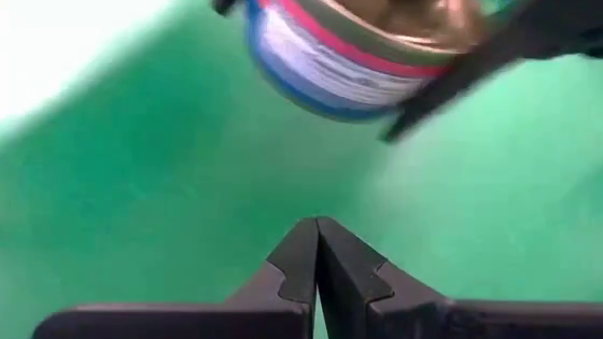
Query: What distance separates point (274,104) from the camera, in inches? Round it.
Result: Looks like 10 inches.
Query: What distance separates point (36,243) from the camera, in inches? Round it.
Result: Looks like 7 inches.
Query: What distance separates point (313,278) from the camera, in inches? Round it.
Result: Looks like 3 inches.
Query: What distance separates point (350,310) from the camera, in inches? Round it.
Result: Looks like 3 inches.
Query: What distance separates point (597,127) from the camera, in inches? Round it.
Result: Looks like 11 inches.
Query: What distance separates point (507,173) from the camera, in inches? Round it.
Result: Looks like 10 inches.
